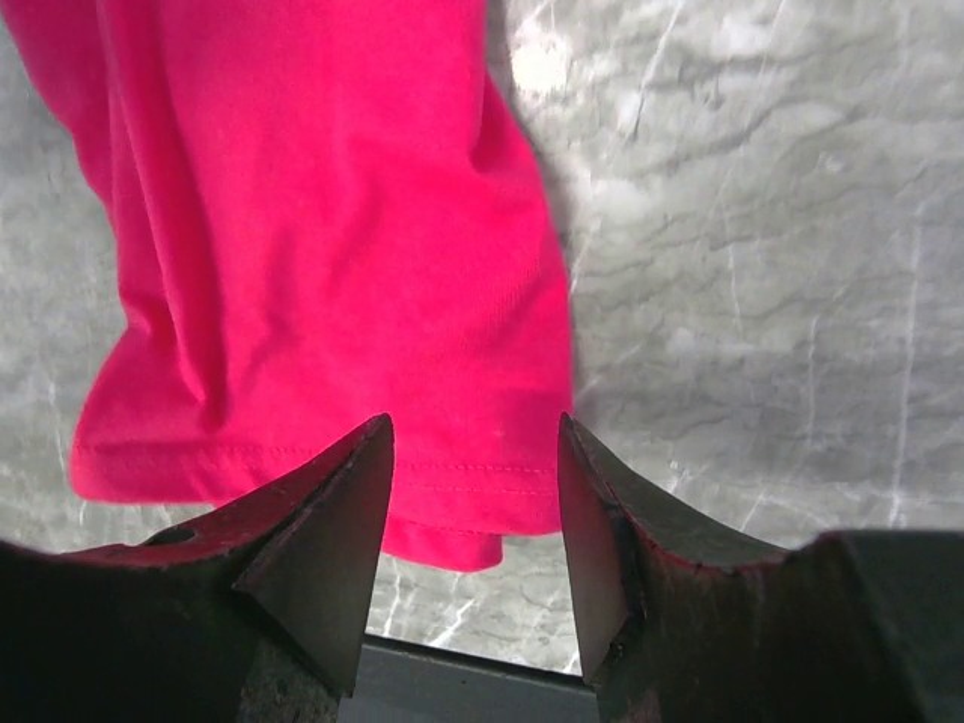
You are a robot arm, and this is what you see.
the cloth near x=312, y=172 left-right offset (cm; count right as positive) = -4.7
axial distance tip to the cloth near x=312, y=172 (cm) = 6.8
